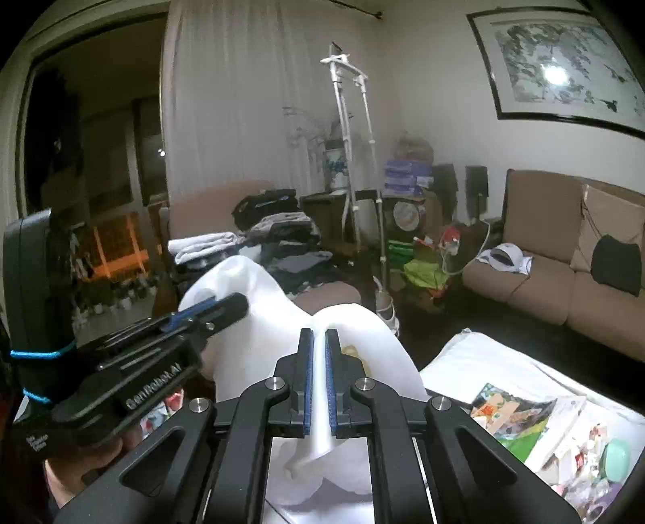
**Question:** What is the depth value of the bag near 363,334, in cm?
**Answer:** It's about 14 centimetres away.

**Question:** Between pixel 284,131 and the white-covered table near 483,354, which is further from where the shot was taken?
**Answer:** It's pixel 284,131.

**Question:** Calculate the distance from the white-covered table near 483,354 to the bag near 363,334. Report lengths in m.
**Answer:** My estimate is 0.64 metres.

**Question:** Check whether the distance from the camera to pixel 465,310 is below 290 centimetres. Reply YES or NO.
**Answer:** YES.

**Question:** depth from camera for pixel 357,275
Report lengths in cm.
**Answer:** Depth: 104 centimetres.

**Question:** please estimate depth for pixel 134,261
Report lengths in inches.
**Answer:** Estimated at 101 inches.

